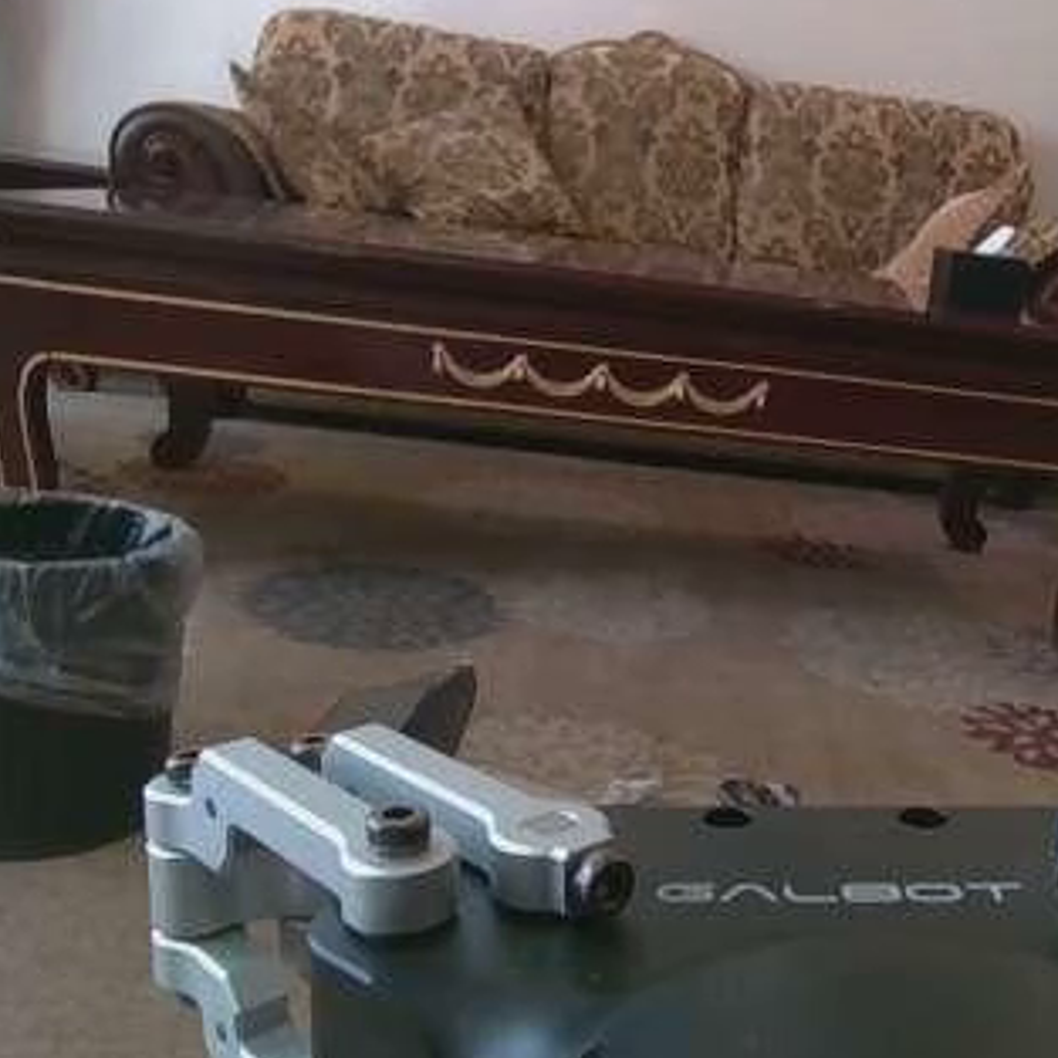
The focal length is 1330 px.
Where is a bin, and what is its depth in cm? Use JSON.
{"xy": [28, 664], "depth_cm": 109.7}
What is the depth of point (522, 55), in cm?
347.6
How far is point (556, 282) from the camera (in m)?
1.744
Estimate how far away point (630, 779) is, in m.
1.438
